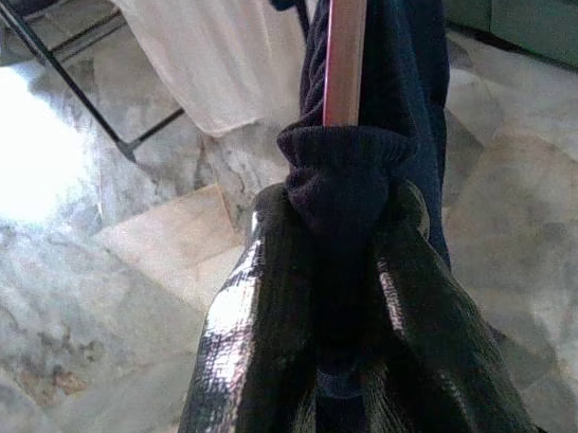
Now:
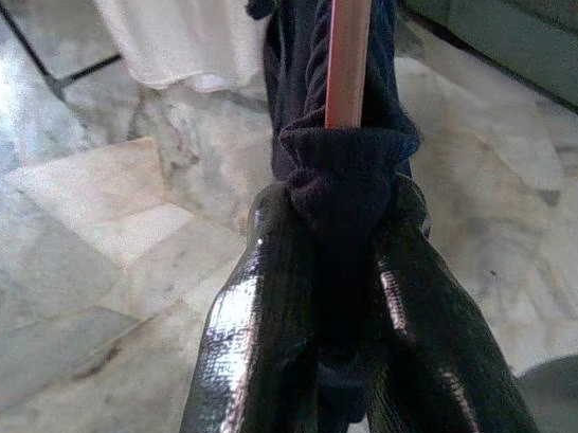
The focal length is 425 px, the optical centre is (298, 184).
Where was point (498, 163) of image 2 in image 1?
[568, 162]
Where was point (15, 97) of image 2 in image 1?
[94, 165]
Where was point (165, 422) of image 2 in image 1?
out of view
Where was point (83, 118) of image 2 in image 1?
[152, 174]
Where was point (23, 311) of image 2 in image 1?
[121, 361]
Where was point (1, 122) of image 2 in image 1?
[85, 188]
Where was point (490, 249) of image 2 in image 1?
[574, 254]
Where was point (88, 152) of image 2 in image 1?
[161, 206]
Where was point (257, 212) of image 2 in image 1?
on the gripper
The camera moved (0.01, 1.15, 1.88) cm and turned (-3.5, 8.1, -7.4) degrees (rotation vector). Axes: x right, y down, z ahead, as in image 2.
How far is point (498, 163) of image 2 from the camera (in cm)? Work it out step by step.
Match in image 1: (568, 162)
Lens distortion: small
With the camera's turn undone = (568, 162) rotated by (3.5, -8.1, 7.4) degrees = (493, 167)
Disparity in x = 493 − 498 = -5 px, too small to triangulate
Depth ≈ 107.6 cm
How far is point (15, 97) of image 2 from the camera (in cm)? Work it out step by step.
Match in image 1: (94, 165)
Lens distortion: small
With the camera's turn undone = (94, 165) rotated by (3.5, -8.1, 7.4) degrees = (19, 104)
Disparity in y = 104 − 97 = 7 px, too small to triangulate
Depth ≈ 112.3 cm
